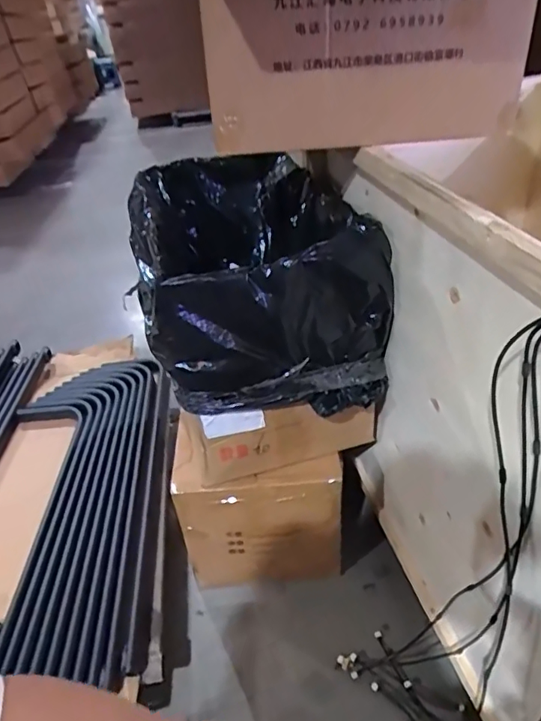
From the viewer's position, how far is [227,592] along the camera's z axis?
1.141m

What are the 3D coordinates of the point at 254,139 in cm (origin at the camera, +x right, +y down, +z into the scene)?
(-2.3, -31.9, 76.7)

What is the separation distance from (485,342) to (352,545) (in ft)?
2.528

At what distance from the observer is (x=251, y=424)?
89.3cm

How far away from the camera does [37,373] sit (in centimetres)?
158.5

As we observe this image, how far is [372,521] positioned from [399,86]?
91.3cm

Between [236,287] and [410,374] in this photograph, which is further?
[410,374]

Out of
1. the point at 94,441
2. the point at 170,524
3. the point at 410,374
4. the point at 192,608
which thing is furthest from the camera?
the point at 94,441

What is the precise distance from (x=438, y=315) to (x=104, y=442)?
96.5 centimetres

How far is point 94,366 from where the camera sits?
1.666 m

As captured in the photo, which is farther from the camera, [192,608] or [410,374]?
[192,608]

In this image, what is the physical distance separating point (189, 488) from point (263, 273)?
46.6 centimetres

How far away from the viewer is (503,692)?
2.421ft

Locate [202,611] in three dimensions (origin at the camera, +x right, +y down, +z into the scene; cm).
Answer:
(-14.1, 52.3, 111.1)

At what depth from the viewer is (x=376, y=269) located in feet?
2.507

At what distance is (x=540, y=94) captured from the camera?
3.574 feet

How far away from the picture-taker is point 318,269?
749mm

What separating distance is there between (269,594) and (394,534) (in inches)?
11.66

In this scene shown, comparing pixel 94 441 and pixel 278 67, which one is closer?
pixel 278 67

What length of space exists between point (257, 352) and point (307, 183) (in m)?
0.399

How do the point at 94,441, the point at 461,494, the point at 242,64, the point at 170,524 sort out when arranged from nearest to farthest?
1. the point at 242,64
2. the point at 461,494
3. the point at 170,524
4. the point at 94,441

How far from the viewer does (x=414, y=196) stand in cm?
69.1

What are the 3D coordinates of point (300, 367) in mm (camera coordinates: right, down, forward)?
(47, 11, 831)
